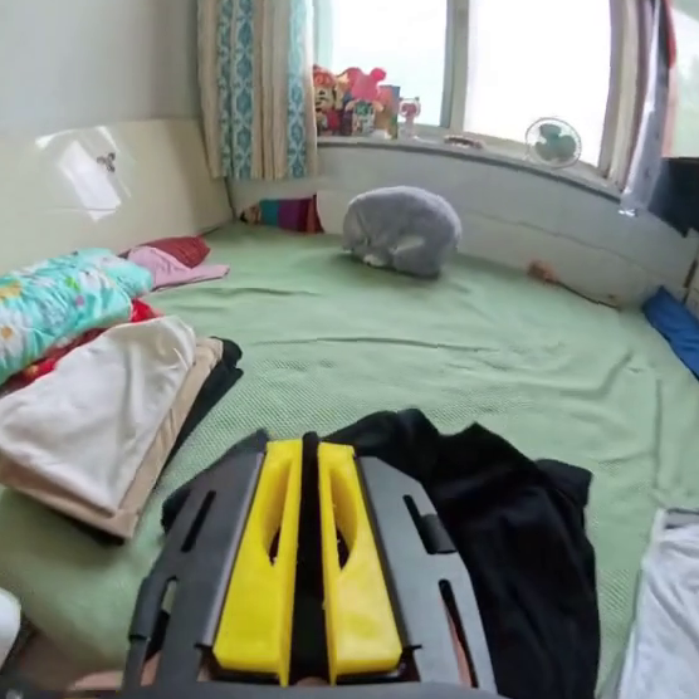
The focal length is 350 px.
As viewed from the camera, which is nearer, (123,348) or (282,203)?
(123,348)

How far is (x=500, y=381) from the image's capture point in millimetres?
616

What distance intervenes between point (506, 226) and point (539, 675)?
4.759ft

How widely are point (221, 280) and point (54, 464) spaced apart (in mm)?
807

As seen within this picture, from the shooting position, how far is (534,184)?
1232mm

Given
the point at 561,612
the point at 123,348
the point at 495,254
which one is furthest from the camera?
the point at 495,254

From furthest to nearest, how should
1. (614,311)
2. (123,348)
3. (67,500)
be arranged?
(614,311), (123,348), (67,500)

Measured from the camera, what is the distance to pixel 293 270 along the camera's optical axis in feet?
3.673

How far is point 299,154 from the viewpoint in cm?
140.9

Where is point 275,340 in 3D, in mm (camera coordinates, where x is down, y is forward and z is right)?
(-22, 709, -147)

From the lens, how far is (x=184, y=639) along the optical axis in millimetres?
45

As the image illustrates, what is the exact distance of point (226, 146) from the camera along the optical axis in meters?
1.447

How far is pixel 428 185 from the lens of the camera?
1.376m

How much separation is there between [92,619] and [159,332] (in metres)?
0.395

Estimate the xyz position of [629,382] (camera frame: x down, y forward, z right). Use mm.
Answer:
(28, 680, 649)

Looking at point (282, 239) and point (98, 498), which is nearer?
point (98, 498)

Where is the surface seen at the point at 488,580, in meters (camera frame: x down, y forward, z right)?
(0.208, 0.269, 0.140)

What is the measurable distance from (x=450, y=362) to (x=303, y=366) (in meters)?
0.280

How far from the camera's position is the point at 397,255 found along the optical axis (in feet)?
3.735

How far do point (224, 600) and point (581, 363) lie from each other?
0.877 m

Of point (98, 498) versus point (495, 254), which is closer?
point (98, 498)

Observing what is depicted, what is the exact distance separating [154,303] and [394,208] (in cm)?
74.9

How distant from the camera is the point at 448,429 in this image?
0.501m
